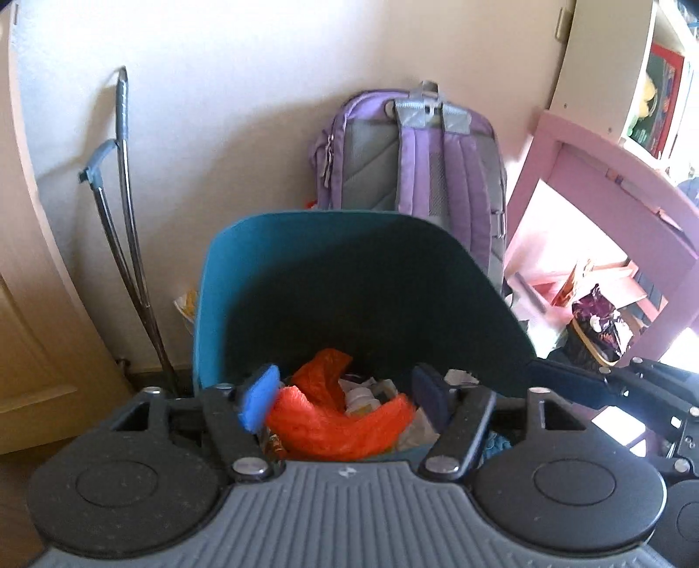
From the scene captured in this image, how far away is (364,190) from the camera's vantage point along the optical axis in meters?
0.457

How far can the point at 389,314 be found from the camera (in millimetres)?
383

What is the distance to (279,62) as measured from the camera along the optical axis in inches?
15.55

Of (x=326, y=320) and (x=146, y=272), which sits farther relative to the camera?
(x=146, y=272)

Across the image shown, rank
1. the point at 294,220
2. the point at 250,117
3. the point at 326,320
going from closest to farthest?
1. the point at 294,220
2. the point at 326,320
3. the point at 250,117

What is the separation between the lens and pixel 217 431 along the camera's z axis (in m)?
0.072

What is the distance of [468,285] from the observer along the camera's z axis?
0.918ft

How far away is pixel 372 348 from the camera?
1.357ft

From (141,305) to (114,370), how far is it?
0.230m

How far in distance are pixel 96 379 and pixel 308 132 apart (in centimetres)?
69.0

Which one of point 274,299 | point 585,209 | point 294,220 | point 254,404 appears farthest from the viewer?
point 585,209

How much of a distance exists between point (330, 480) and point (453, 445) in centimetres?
2.9

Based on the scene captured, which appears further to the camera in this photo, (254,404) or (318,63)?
(318,63)

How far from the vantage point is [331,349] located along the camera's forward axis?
0.386 m

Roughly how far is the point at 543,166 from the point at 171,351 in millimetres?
971

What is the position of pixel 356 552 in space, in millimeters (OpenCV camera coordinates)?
(1, 42, 40)

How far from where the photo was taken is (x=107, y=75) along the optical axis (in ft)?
0.995

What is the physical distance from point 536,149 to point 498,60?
21.6 cm

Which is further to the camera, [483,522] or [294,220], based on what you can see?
[294,220]

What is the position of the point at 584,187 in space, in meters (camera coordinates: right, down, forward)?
(0.479, -0.209, 0.507)

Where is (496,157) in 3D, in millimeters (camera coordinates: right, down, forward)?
(260, -233, 494)

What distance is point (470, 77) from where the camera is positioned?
0.481m

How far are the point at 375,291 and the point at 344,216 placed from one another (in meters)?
0.103
